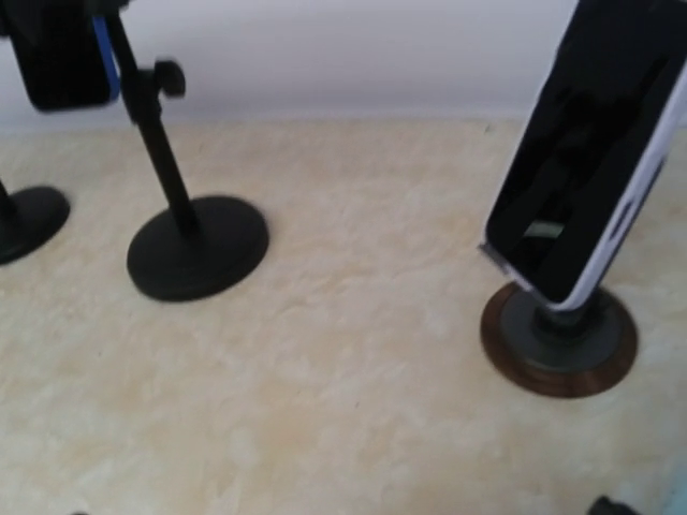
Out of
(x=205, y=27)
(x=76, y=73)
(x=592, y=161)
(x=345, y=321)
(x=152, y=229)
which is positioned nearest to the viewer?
(x=592, y=161)

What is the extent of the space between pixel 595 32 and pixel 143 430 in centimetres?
31.7

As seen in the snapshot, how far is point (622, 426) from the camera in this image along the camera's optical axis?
26.2cm

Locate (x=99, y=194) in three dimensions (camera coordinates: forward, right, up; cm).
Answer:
(52.0, -23.9, 6.3)

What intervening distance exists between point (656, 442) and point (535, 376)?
7.4 cm

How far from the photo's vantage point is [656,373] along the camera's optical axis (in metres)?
0.281

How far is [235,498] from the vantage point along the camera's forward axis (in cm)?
26.5

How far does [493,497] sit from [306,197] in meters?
0.288

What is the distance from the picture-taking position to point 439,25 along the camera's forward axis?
50.1cm

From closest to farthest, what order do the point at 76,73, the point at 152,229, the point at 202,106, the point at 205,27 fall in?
the point at 76,73 → the point at 152,229 → the point at 205,27 → the point at 202,106

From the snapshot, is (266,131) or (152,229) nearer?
(152,229)

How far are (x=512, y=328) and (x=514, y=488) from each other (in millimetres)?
98

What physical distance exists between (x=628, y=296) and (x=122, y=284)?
0.362 metres

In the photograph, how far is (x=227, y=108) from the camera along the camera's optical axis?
62.7cm

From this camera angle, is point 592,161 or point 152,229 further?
point 152,229

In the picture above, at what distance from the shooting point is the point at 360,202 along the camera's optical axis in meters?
0.444

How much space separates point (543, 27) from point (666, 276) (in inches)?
10.64

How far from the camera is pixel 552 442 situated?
0.263 meters

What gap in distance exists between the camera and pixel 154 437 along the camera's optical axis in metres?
0.299

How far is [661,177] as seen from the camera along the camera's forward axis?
16.30 inches

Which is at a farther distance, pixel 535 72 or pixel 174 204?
pixel 535 72

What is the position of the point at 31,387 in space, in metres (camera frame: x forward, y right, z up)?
(0.338, -0.209, -0.088)

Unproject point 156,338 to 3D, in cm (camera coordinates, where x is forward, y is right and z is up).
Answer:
(35.9, -12.3, -5.5)
